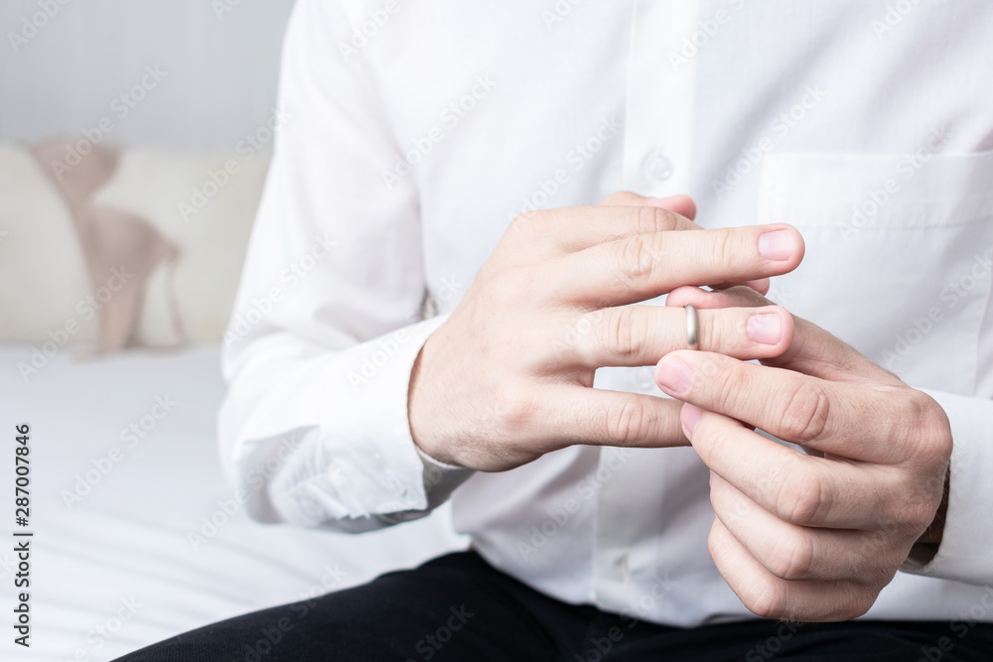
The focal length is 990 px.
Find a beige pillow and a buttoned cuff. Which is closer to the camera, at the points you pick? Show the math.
Beige pillow: at (196, 230), depth ≈ 132.8 cm
Buttoned cuff: at (367, 439), depth ≈ 52.3 cm
Compare the depths: 52.3 < 132.8
Closer: buttoned cuff
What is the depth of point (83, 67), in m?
1.389
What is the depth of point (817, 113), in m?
0.544
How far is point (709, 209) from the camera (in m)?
0.562
